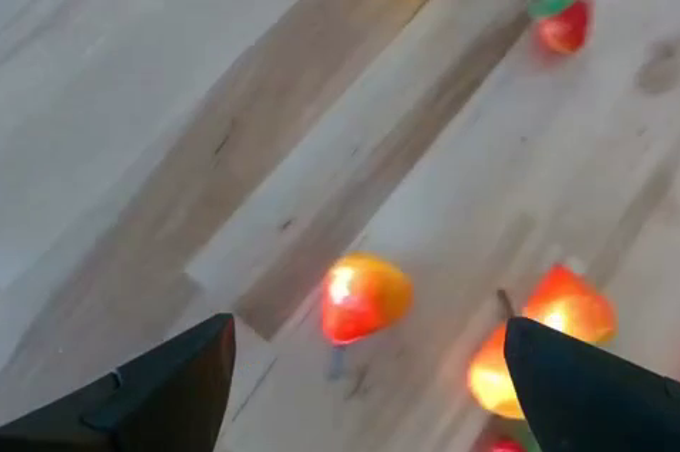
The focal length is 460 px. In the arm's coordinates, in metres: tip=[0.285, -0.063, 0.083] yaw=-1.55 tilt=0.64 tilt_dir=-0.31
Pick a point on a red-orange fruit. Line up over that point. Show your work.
Red-orange fruit: pixel (363, 297)
Spot straight below the gripper: (309, 354)
Gap right in the image ≈ 0.013 m
Gap up in the image ≈ 0.019 m
Image right, in the arm's axes = (cos(yaw), sin(yaw)) = (cos(-1.55), sin(-1.55)) = (0.021, -1.000)
Image up, in the arm's axes = (-sin(yaw), cos(yaw)) = (1.000, 0.021)
Move = gap right * image right + gap up * image up = 0.013 * (0.021, -1.000) + 0.019 * (1.000, 0.021) = (0.019, -0.013) m
Target = tip + move = (0.285, -0.063) + (0.019, -0.013) = (0.304, -0.076) m
Length of the move = sqrt(0.019^2 + (-0.013)^2) = 0.023 m
Lined up already (within 0.02 m)? 0.023 >= 0.02, so no
